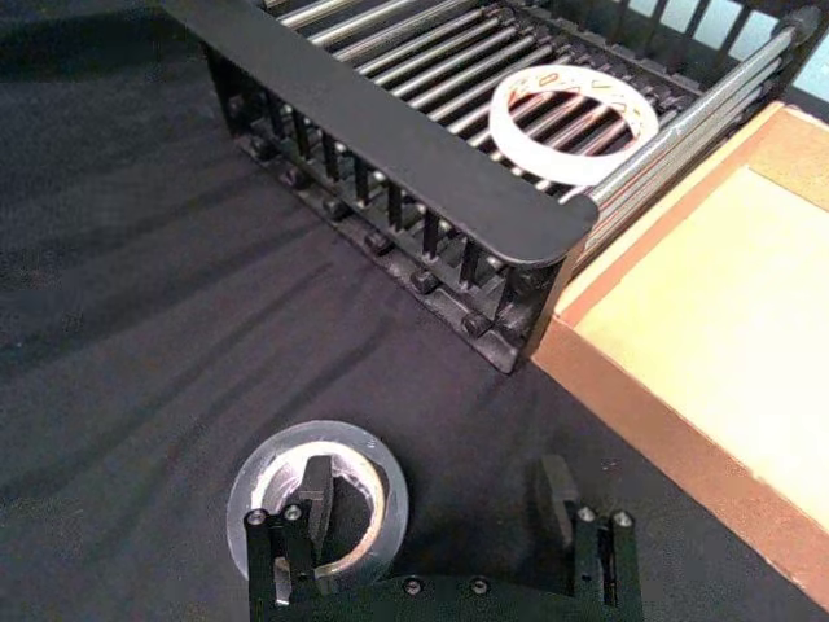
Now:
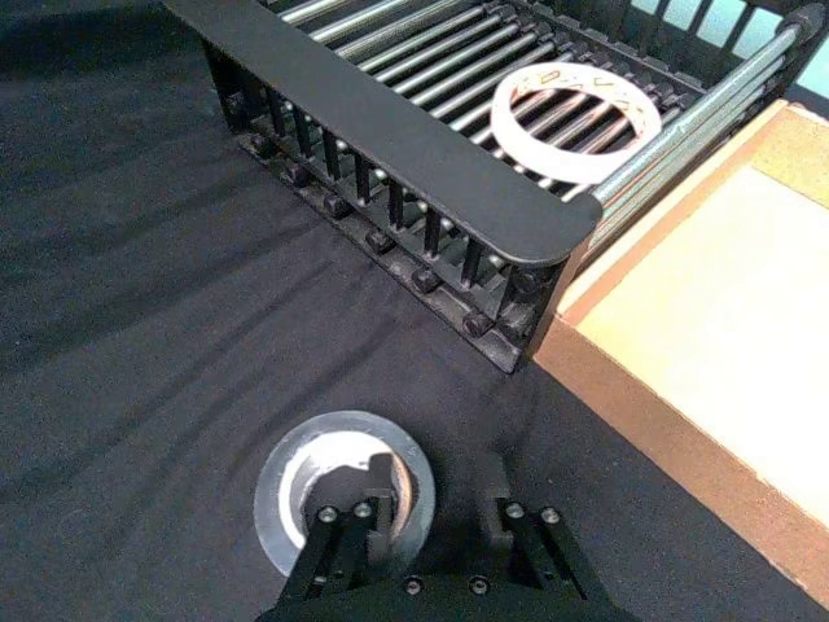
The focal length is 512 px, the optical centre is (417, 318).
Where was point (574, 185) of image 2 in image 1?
[571, 187]
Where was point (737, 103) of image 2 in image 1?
[734, 104]
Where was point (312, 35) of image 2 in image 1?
[312, 39]
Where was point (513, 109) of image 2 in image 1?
[511, 111]
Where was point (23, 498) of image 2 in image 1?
[25, 498]
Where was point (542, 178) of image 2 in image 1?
[539, 180]
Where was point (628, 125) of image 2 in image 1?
[626, 127]
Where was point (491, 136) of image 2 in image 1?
[489, 139]
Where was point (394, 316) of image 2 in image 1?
[393, 317]
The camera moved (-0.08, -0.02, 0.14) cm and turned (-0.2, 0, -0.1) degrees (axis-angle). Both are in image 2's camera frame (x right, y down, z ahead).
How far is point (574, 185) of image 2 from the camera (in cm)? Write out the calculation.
Match in image 1: (571, 187)
Lens distortion: small
With the camera's turn undone = (571, 187) rotated by (0.2, 0, 0.1) degrees = (571, 185)
Parallax in x = 571 − 574 = -3 px, too small to triangulate
Depth ≈ 27.1 cm
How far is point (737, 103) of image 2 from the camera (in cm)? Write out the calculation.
Match in image 1: (734, 104)
Lens distortion: small
With the camera's turn undone = (734, 104) rotated by (0.2, 0, 0.1) degrees = (735, 102)
Parallax in x = 735 − 737 = -2 px, too small to triangulate
Depth ≈ 23.7 cm
